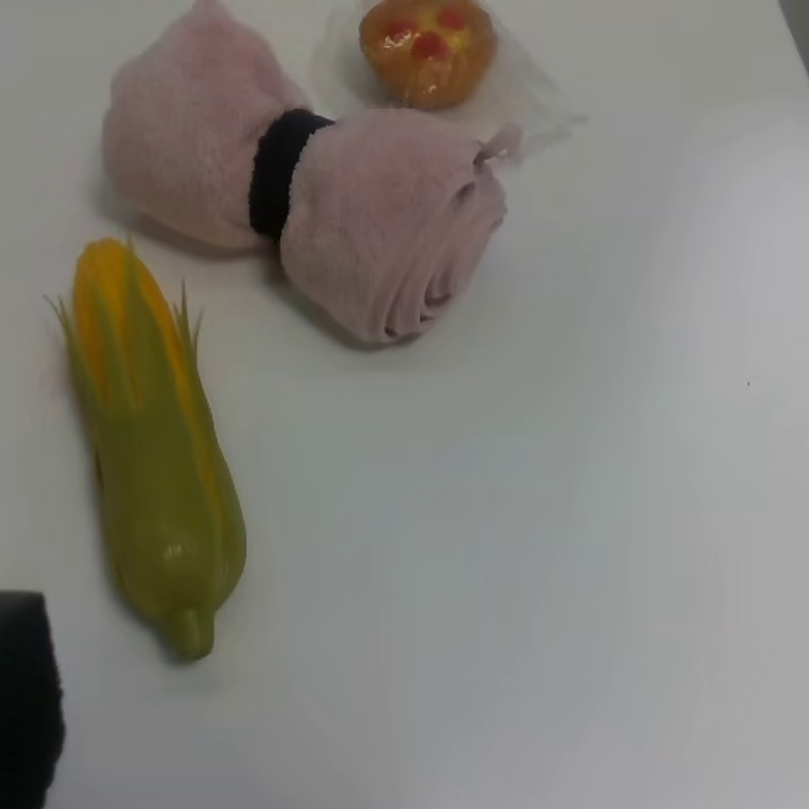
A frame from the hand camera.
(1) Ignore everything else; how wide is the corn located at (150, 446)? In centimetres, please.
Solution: About 4.6 cm.
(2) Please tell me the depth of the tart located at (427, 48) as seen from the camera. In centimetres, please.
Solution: Around 53.4 cm.
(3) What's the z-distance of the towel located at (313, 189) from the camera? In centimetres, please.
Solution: 43.3 cm from the camera.
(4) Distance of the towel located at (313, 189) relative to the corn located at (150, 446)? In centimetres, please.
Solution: Roughly 12.7 cm.
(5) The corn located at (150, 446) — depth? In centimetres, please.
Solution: Depth: 38.8 cm.
